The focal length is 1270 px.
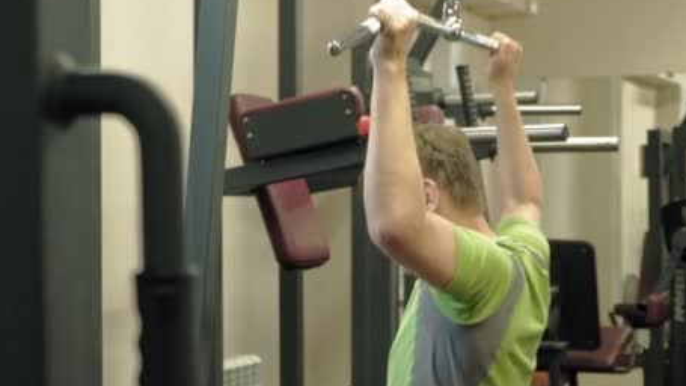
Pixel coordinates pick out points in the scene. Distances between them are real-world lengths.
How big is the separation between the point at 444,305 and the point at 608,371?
15.0ft

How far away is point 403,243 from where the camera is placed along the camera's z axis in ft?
5.96

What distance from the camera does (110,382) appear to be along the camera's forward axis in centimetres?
390

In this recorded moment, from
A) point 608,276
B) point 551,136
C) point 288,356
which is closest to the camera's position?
point 551,136

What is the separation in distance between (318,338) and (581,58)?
2758mm

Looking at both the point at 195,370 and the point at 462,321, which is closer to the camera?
the point at 195,370

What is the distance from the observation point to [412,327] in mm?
2151

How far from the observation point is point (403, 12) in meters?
1.79

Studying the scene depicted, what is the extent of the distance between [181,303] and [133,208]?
336 centimetres

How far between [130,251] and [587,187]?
169 inches

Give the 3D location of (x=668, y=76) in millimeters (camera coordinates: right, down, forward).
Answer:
(1879, -674, 7391)

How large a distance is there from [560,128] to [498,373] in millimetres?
1161

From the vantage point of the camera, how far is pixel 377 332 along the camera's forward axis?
402 cm

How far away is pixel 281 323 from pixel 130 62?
1.08 m

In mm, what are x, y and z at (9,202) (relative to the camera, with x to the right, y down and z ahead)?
(-167, 5, 630)

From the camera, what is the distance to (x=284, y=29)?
4.58m

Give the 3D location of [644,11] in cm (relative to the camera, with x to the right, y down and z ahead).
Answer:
(172, -104, 732)

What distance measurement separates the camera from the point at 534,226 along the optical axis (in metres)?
2.35

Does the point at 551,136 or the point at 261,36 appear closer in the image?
the point at 551,136

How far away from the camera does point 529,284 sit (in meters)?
2.13

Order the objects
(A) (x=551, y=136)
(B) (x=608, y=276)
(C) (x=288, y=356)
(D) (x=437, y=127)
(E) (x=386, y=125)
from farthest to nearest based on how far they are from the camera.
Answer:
(B) (x=608, y=276), (C) (x=288, y=356), (A) (x=551, y=136), (D) (x=437, y=127), (E) (x=386, y=125)

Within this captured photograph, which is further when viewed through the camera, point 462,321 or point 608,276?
point 608,276

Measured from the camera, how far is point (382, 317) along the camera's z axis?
158 inches
